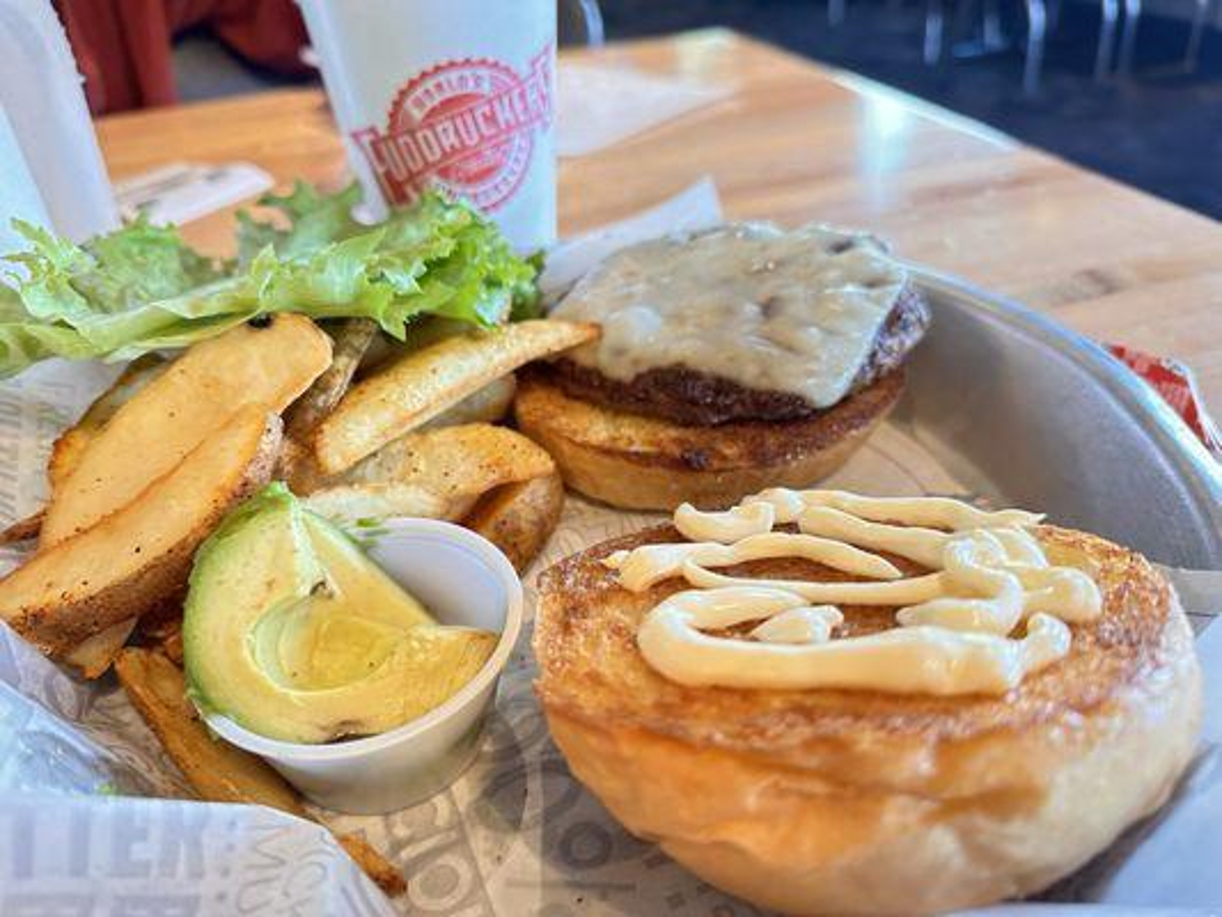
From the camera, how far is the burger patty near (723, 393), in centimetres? 41.2 centimetres
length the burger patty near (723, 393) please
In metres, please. 0.094 metres
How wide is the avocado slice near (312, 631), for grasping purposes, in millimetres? 47 millimetres
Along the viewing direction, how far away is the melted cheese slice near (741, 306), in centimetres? 42.8 centimetres
